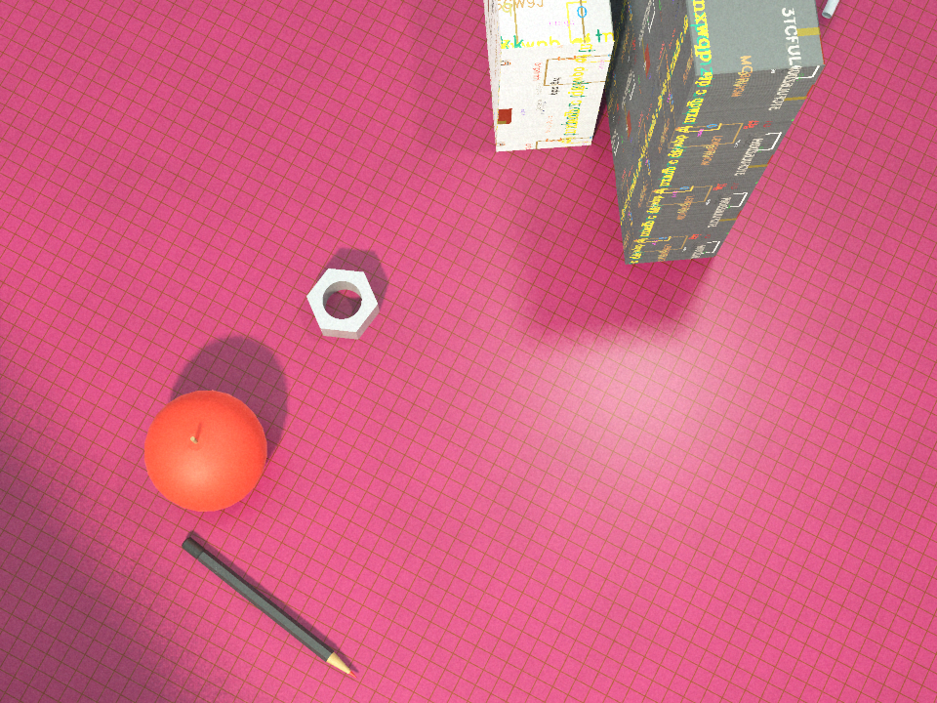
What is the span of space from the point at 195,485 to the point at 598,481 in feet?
0.803

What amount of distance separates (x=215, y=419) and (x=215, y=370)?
0.254 feet

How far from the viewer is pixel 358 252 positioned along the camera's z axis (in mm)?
945

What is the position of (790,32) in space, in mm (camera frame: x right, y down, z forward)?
(142, -141, 656)

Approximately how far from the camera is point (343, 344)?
0.932m

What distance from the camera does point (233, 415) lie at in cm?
86.4

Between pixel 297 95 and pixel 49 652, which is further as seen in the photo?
pixel 297 95

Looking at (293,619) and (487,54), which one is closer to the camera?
(293,619)

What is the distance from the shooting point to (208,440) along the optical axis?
0.852 meters

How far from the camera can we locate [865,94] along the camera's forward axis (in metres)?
0.969

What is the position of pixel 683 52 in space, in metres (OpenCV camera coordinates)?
(0.098, -0.136, 0.675)

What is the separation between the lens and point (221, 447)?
33.56 inches

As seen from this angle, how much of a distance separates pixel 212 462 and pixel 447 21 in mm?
337

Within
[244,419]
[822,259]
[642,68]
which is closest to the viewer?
[642,68]

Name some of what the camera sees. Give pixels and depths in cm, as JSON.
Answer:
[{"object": "pencil", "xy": [264, 604], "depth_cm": 88.9}]

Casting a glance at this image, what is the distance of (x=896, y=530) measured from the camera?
907 millimetres

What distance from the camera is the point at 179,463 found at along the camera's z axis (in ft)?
2.791

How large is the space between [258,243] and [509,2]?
9.47 inches
